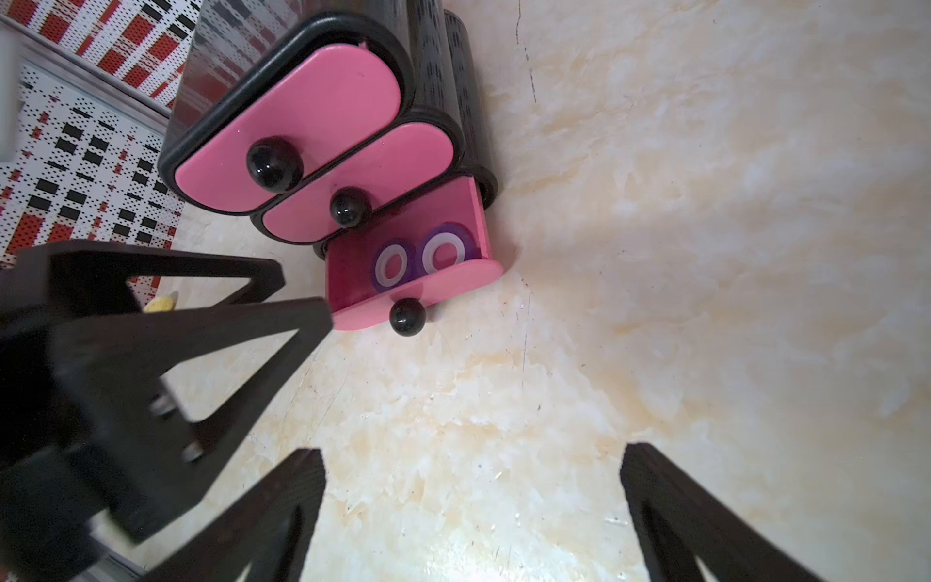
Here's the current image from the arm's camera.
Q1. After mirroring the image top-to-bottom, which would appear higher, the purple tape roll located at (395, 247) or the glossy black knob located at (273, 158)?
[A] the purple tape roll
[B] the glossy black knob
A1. A

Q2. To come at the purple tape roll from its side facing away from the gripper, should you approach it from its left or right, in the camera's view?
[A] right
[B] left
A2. B

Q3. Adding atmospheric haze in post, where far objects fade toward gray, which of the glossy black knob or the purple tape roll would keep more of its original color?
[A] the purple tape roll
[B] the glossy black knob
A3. B

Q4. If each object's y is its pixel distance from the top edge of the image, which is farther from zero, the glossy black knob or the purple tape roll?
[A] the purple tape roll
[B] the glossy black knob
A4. A

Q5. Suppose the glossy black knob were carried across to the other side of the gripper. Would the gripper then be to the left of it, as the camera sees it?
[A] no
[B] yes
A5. B

